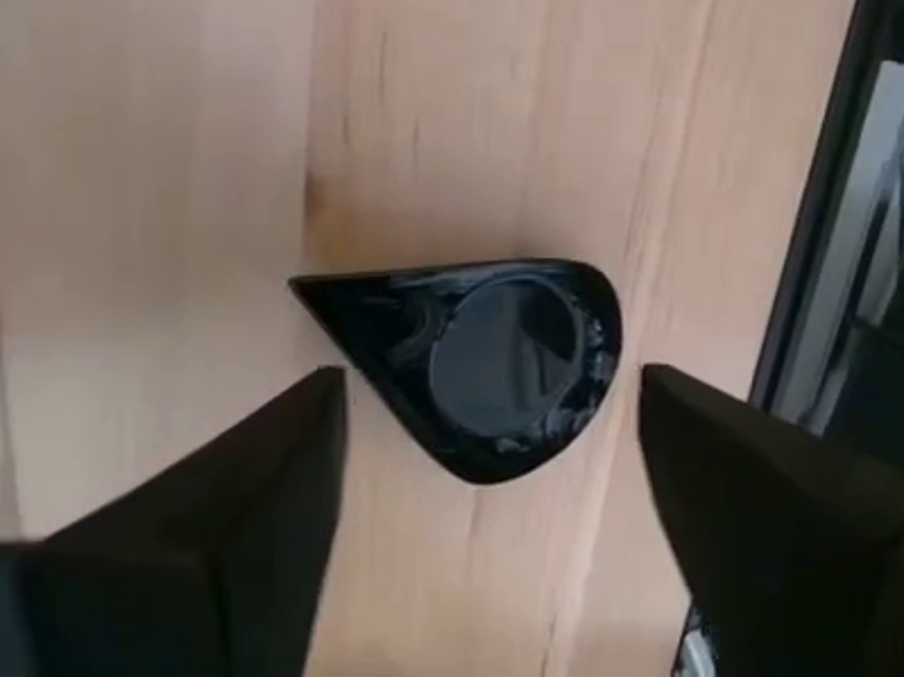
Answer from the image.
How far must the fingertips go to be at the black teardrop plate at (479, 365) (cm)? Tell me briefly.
About 2.4 cm straight-line.
